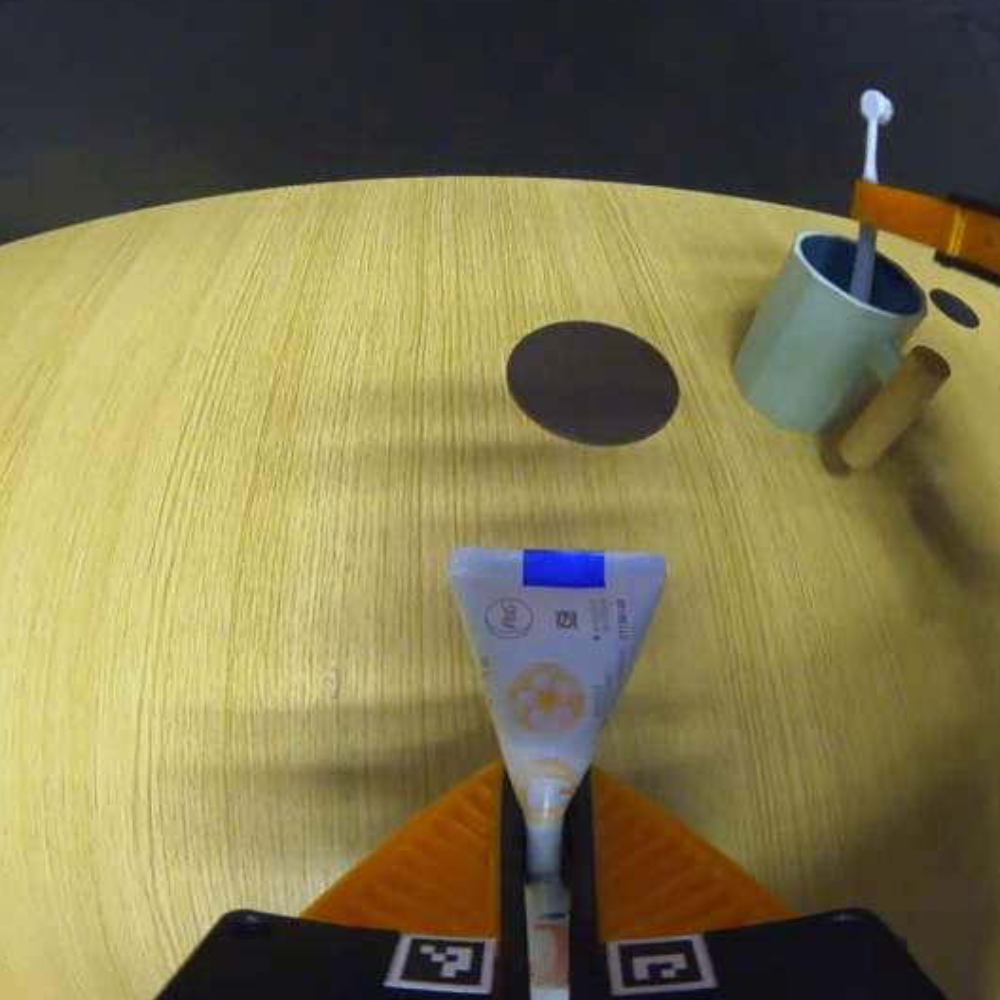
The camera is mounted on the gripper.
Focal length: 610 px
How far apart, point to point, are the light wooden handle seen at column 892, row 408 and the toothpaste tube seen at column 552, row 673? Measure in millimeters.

273 millimeters

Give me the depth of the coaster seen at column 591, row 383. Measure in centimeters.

37.2 centimeters

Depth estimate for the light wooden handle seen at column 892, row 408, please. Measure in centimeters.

29.1 centimeters

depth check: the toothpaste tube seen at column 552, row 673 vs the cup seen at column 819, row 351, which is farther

The cup

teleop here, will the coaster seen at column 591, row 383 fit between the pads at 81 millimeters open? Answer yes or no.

No

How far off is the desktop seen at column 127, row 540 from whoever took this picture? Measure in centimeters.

27.8 centimeters

